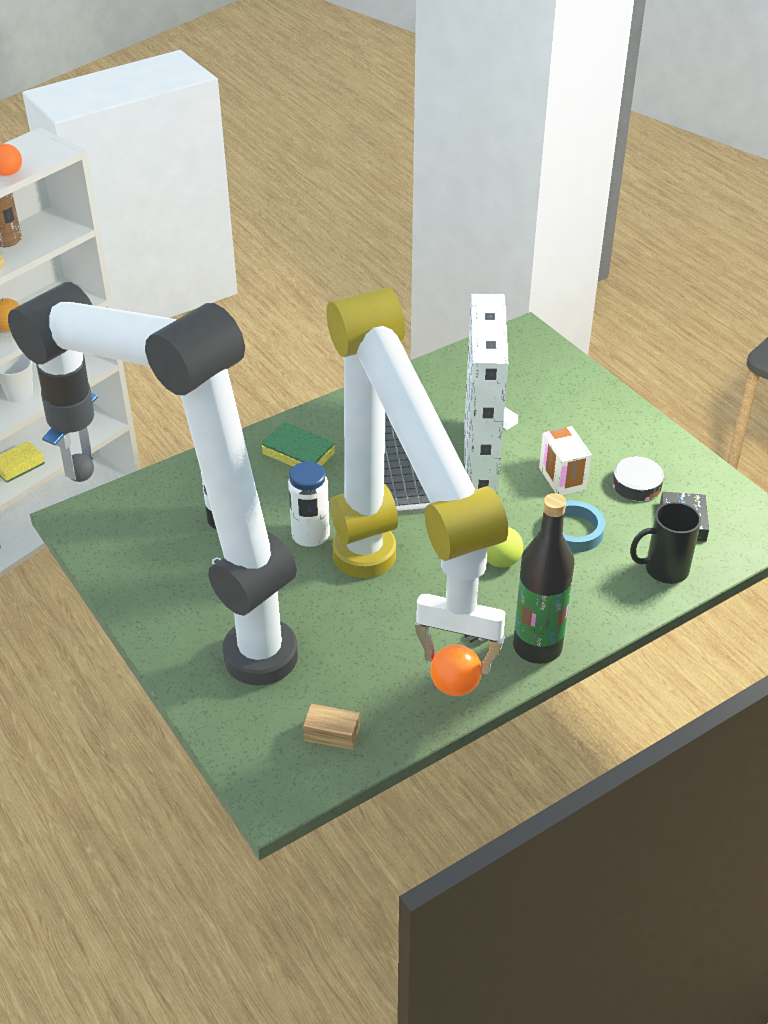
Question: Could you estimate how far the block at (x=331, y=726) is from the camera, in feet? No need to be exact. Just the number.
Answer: 6

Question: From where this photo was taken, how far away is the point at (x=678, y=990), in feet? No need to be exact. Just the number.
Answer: 6

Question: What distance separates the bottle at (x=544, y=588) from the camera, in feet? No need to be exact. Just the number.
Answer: 6

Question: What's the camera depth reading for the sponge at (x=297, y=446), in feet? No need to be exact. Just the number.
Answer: 8

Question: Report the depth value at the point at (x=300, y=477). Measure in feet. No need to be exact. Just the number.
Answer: 7

